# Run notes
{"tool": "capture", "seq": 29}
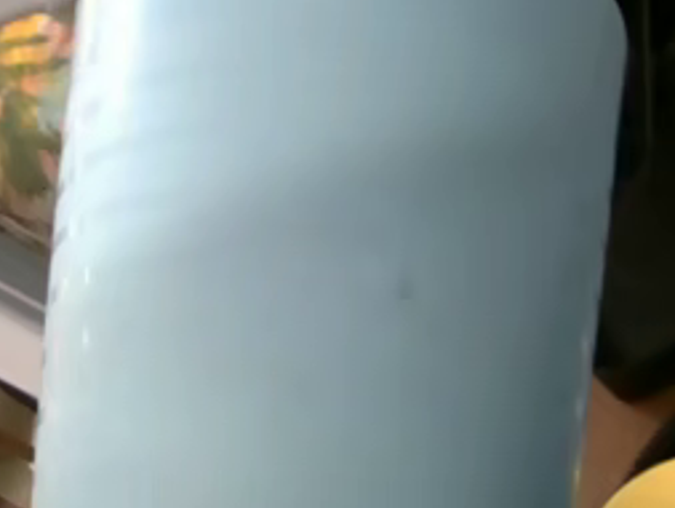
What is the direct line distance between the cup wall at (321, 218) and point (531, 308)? 0.023 m.
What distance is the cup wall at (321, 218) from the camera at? 0.078 m.
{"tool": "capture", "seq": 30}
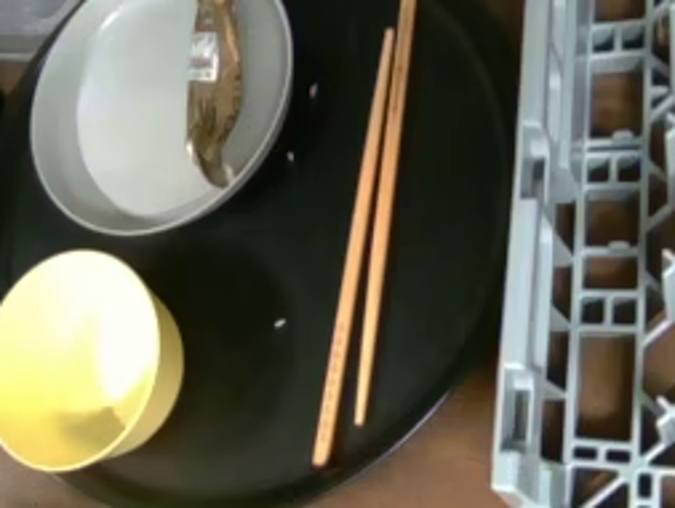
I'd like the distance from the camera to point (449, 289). 0.441 m.
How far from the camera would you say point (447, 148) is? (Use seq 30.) 0.463 m.
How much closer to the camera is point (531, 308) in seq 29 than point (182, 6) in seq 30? 0.469 m.
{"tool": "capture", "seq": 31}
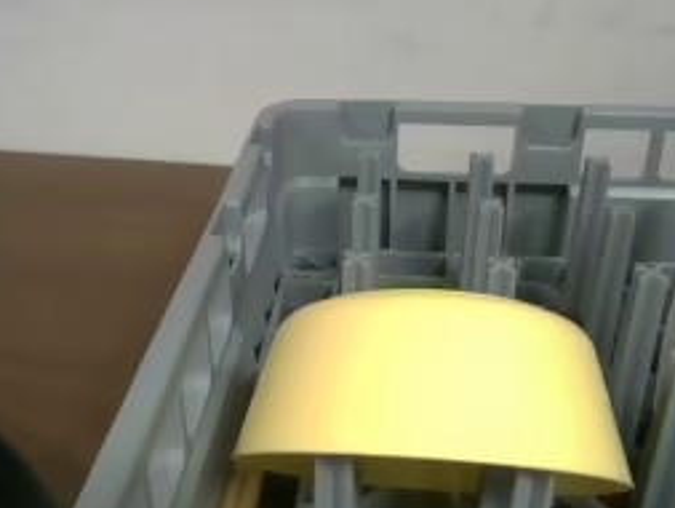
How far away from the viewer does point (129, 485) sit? 0.214 m.
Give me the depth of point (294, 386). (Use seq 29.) 0.076 m.
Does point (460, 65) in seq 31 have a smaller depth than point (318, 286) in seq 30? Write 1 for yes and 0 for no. 0
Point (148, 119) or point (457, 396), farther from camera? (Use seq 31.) Point (148, 119).
